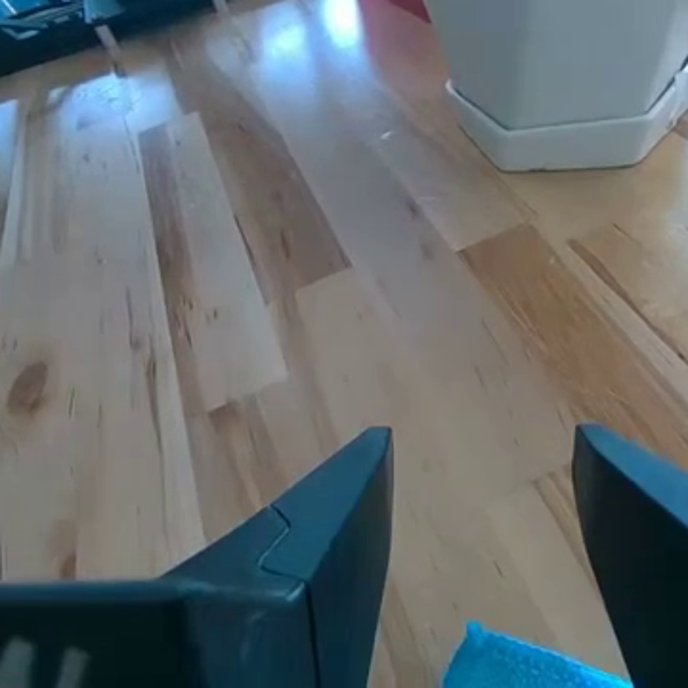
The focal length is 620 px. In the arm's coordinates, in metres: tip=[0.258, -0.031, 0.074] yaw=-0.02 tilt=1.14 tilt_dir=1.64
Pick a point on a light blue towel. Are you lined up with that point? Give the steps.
Light blue towel: pixel (499, 662)
Going straight down, the gripper lands at: (530, 628)
Offset right in the image ≈ -0.008 m
Offset up in the image ≈ -0.012 m
Image right, in the arm's axes = (cos(yaw), sin(yaw)) = (cos(-0.02), sin(-0.02)) = (1.000, -0.020)
Image up, in the arm's axes = (-sin(yaw), cos(yaw)) = (0.020, 1.000)
Move = offset right * image right + offset up * image up = -0.008 * (1.000, -0.020) + (-0.012) * (0.020, 1.000) = (-0.008, -0.012) m
Goal = tip + move = (0.258, -0.031) + (-0.008, -0.012) = (0.250, -0.043) m
Distance to move = sqrt((-0.008)^2 + (-0.012)^2) = 0.014 m
Lined up (within 0.02 m)? 0.014 < 0.02, so yes
